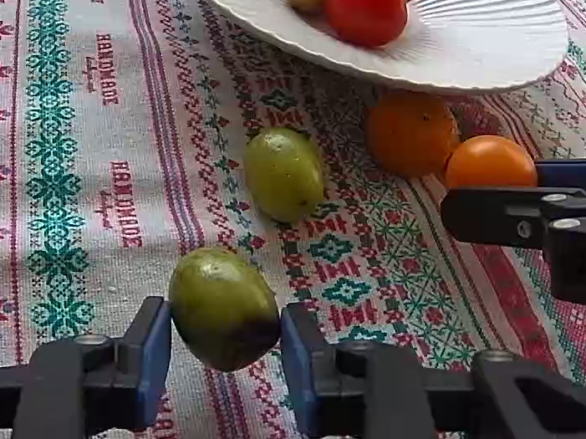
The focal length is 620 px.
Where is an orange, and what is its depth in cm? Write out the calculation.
Pixel: (412, 136)
Edges: (412, 93), (412, 178)
Span in pixels = 178 − 93 = 85 px
True span ≈ 3.4 cm
Depth = focal length × true span ÷ span in pixels = 620 × 3.4 ÷ 85 = 24.8 cm
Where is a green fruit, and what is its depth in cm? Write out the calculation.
Pixel: (222, 306)
Edges: (187, 255), (256, 359)
Span in pixels = √((256 − 187)² + (359 − 255)²) = 125 px
True span ≈ 3.2 cm
Depth = focal length × true span ÷ span in pixels = 620 × 3.2 ÷ 125 = 15.9 cm
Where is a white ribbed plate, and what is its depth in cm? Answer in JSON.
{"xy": [486, 27], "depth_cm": 29.8}
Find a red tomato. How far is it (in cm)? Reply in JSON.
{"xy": [366, 7], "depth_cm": 27.3}
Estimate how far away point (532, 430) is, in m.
0.068
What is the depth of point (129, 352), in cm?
11.4
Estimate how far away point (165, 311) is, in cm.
13.9
